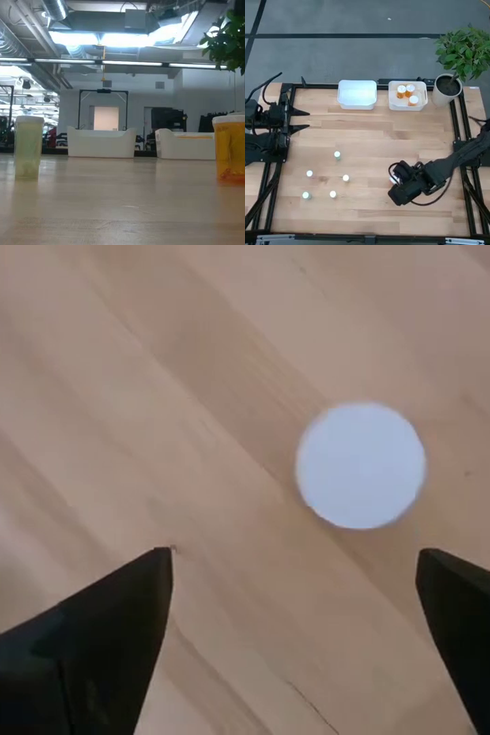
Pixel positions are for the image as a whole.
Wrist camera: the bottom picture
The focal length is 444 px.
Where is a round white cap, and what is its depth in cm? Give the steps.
Pixel: (361, 466)
Edges: (296, 465), (426, 465)
Size in the image = 426 - 296 = 130 px
Actual size ≈ 4.5 cm
Distance from the camera = focal length × actual size / size in the image = 444 × 4.5 / 130 = 15.4 cm
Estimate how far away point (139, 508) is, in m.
0.243
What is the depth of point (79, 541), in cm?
25.0
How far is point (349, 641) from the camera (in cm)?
22.5
